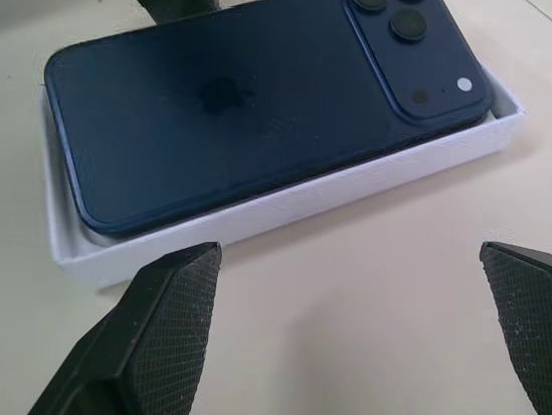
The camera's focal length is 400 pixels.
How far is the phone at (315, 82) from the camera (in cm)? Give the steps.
Physical size ≈ 16.7 cm
Endpoints: (63, 151), (465, 41)
Size in the image = √((465 − 63)² + (151 − 41)²) = 417 px
Depth = focal length × physical size / size in the image = 400 × 16.7 / 417 = 16.0 cm
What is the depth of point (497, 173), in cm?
17.6
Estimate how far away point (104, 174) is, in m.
0.138
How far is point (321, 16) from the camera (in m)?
0.167
